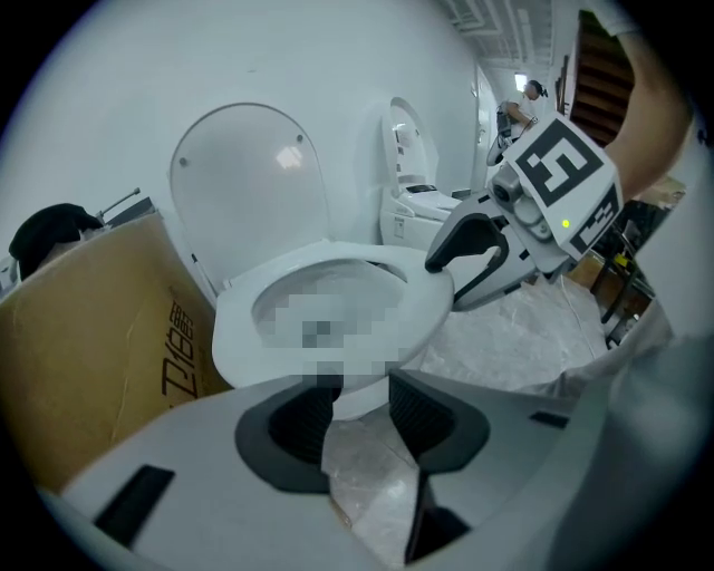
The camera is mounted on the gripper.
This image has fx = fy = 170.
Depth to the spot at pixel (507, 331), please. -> 654 millimetres
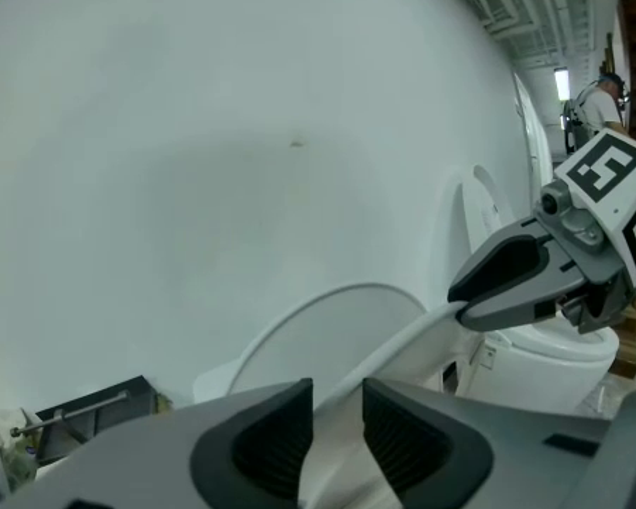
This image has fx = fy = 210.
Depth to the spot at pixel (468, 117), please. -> 785 millimetres
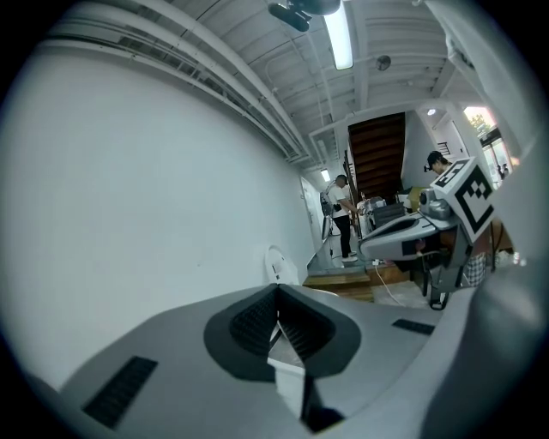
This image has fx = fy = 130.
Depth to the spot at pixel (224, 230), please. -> 907 millimetres
